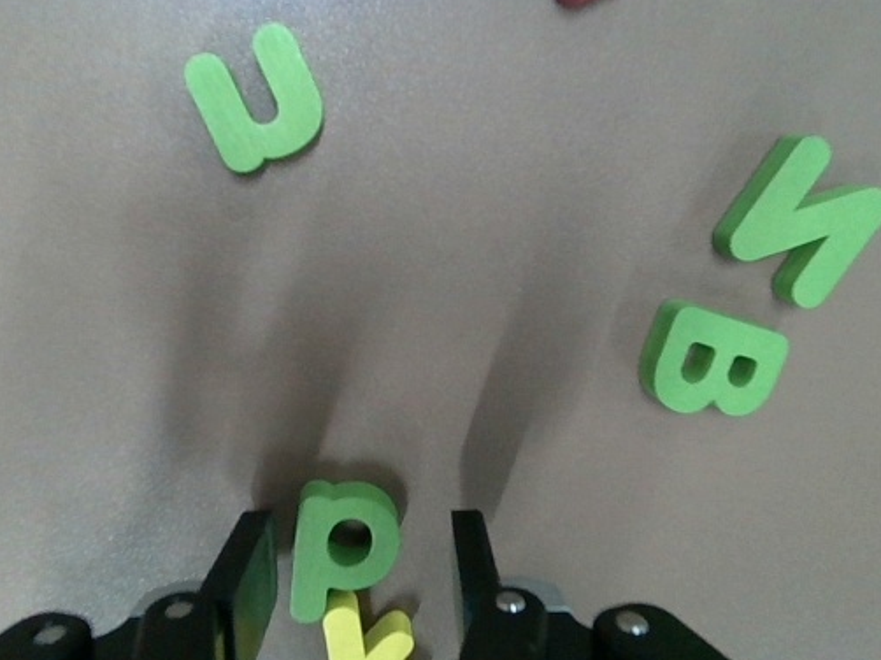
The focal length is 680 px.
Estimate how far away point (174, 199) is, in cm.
14.2
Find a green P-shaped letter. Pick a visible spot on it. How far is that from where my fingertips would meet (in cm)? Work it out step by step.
Where the fingertips would meet: pixel (362, 543), depth ≈ 16.4 cm
Green P-shaped letter: pixel (327, 560), depth ≈ 15.5 cm
Ahead = object depth − fingertip depth = 15.5 − 16.4 = -0.9 cm
Right of the fingertips ≈ -0.8 cm
Down from the fingertips ≈ 0.1 cm
Distance = √(ahead² + right² + down²) = √((-0.9)² + (-0.8)² + 0.1²) = 1.2 cm
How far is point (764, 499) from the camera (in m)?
0.176
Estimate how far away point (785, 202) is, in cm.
15.1
